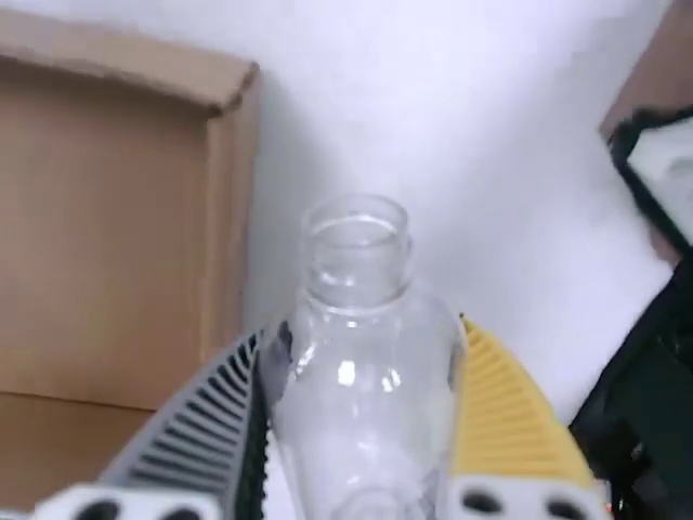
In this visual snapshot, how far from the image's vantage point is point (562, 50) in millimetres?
155

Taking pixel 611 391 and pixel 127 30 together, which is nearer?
pixel 127 30

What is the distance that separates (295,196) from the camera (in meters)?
0.18

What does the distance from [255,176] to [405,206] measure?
56 mm

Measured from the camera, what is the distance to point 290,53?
0.15 metres

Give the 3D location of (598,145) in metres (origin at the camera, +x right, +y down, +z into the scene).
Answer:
(0.090, -0.038, 0.171)

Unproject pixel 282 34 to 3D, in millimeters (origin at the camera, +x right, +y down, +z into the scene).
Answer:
(-17, -68, 150)

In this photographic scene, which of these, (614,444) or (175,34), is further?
(614,444)

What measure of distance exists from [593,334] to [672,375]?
1.26 inches

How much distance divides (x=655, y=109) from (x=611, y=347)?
0.10 meters

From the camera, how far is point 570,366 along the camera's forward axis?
222 mm

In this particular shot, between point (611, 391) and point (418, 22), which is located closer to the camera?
point (418, 22)

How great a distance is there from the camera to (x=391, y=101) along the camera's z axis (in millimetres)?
162

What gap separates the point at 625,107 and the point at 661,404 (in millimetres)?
120

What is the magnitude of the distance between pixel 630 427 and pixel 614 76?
0.15 meters

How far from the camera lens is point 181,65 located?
0.13 metres

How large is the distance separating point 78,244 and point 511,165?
0.16 meters

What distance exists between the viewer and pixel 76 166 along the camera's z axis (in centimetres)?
16.3

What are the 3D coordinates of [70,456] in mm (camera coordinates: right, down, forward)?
(-105, 78, 192)

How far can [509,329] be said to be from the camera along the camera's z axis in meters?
0.21

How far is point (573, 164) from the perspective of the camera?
0.570 feet
